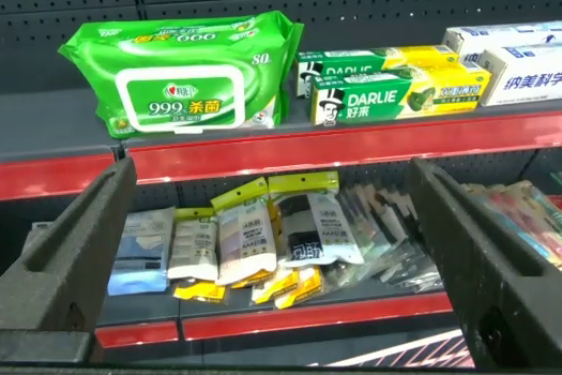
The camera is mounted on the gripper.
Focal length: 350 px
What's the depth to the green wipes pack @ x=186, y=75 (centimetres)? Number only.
31.4
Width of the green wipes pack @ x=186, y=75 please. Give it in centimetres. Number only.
10.9
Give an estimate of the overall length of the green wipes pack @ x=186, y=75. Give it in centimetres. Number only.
18.8
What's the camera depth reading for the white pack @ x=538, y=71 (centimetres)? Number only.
40.4
